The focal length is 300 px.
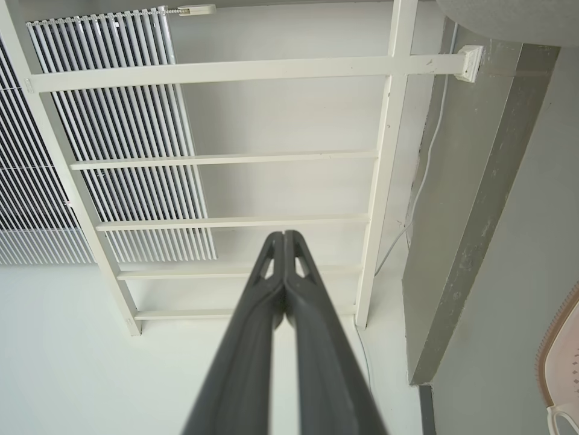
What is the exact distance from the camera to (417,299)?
0.990m

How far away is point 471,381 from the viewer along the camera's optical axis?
822 millimetres

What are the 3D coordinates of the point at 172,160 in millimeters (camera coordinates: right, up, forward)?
(-304, 148, 749)

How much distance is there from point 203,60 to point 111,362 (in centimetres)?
110.8

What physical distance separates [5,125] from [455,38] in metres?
1.274

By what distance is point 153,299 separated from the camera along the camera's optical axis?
1.077 meters

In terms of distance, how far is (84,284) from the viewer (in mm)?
1138

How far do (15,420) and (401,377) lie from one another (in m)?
1.428

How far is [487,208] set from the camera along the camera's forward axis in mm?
675

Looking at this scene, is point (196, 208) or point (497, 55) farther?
point (196, 208)

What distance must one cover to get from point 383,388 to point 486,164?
2.733 ft

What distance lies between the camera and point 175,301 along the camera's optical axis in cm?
108.0

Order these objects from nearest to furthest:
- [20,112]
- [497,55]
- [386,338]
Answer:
[497,55] < [20,112] < [386,338]

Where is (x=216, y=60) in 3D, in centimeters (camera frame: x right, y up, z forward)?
(-21.7, 46.4, 85.3)

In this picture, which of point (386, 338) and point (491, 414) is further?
point (386, 338)

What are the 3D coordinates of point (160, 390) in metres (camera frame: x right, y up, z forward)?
(-0.469, -0.628, 1.031)

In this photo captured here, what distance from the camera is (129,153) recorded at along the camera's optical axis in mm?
806

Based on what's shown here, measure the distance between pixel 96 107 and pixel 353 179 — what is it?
814 mm

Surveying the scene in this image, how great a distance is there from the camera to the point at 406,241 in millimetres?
1099

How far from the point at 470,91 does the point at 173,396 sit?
1285mm

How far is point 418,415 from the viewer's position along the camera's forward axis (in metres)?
1.035

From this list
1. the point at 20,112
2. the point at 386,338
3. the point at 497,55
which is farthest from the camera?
the point at 386,338

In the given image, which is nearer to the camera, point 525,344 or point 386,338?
point 525,344
